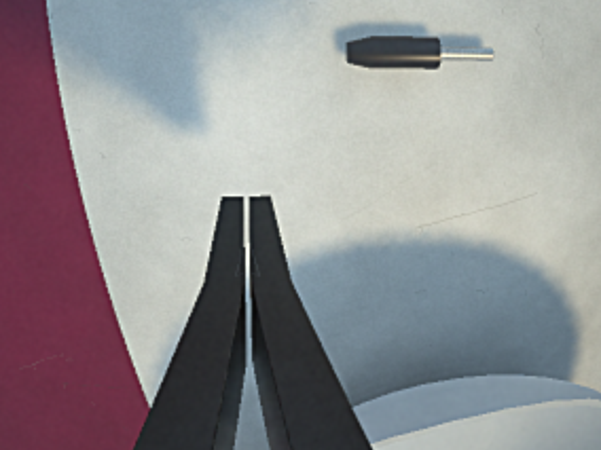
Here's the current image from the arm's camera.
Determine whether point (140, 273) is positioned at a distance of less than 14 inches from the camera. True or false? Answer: True.
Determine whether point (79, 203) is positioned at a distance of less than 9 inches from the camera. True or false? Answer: True.
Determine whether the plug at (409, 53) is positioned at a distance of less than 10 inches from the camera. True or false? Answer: True.
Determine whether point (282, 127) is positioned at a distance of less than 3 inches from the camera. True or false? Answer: False.
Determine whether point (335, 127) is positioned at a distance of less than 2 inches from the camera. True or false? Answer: False.
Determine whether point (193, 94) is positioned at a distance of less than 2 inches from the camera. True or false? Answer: False.
